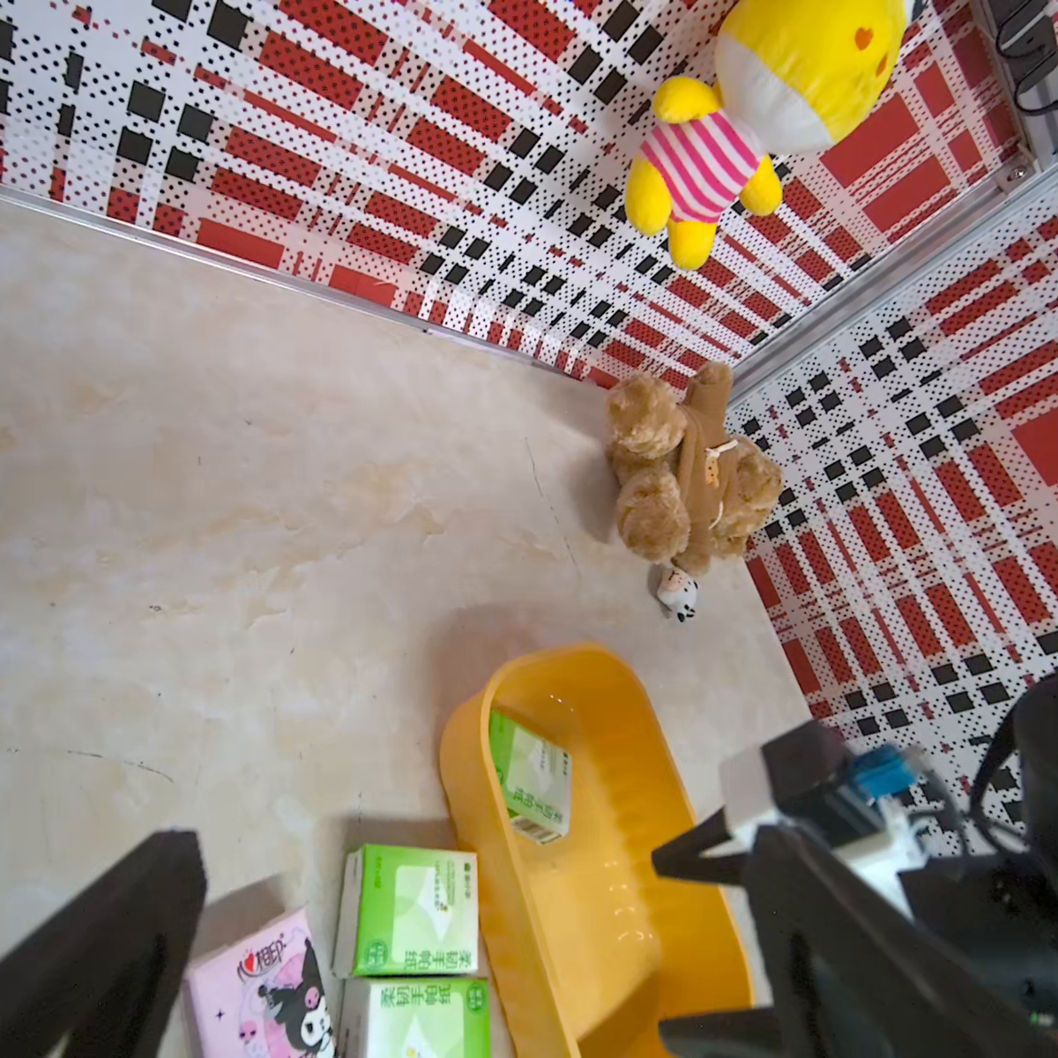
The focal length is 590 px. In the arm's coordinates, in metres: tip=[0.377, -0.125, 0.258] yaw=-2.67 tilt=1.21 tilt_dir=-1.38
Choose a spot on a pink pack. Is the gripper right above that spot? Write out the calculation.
Pink pack: pixel (261, 1011)
Spot straight below the gripper: (134, 948)
Gap right in the picture ≈ 0.053 m
Gap up in the picture ≈ -0.020 m
Picture right, in the arm's axes = (cos(yaw), sin(yaw)) = (cos(-2.67), sin(-2.67)) = (-0.891, -0.454)
Picture up, in the arm's axes = (-sin(yaw), cos(yaw)) = (0.454, -0.891)
Move = gap right × picture right + gap up × picture up = 0.053 × (-0.891, -0.454) + (-0.020) × (0.454, -0.891) = (-0.056, -0.006) m
Target = tip + move = (0.377, -0.125) + (-0.056, -0.006) = (0.321, -0.131) m
Length of the move = √((-0.056)² + (-0.006)²) = 0.056 m
Lined up (within 0.02 m)? 0.056 ≥ 0.02, so no
